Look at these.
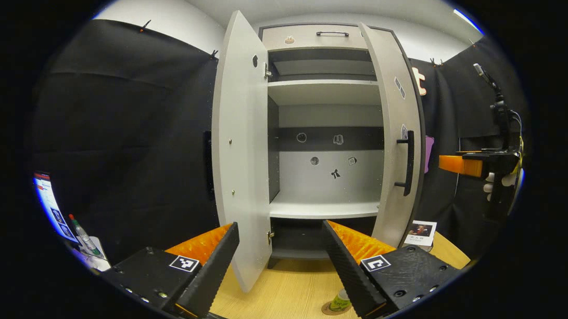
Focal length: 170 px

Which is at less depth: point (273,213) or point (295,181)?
Of point (273,213) and point (295,181), nearest the camera position is point (273,213).

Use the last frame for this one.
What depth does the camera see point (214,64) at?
Point (214,64) has a depth from the camera of 100.1 cm.

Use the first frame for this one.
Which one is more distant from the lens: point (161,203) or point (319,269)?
Of point (161,203) and point (319,269), the more distant from the viewpoint is point (161,203).

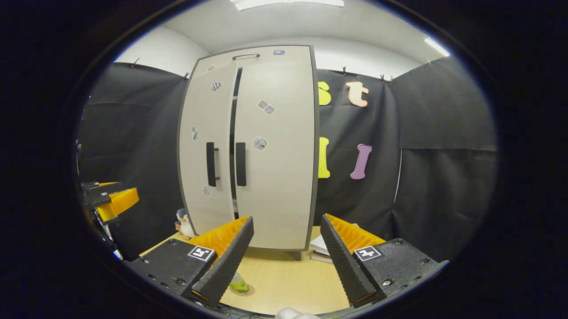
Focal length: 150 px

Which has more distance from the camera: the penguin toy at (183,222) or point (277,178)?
In terms of distance to the camera, between point (277,178) and the penguin toy at (183,222) the larger belongs to the penguin toy at (183,222).

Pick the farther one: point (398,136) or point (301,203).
Comparing how far point (398,136) and point (301,203) are from the camera, the farther is point (398,136).

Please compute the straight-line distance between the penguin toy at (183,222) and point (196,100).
The Euclidean distance from the penguin toy at (183,222) to point (196,100) measures 70.6 cm.

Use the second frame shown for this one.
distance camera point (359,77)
The camera sees point (359,77) at a depth of 86.5 cm.

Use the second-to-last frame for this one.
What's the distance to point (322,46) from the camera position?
The z-distance from the camera to point (322,46) is 42.0 cm.

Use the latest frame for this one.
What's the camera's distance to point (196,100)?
Relative to the camera, point (196,100) sits at a depth of 40.9 cm.

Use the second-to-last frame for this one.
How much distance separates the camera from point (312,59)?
From the lens, point (312,59) is about 51.3 cm away.

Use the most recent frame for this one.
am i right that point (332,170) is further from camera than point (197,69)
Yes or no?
Yes

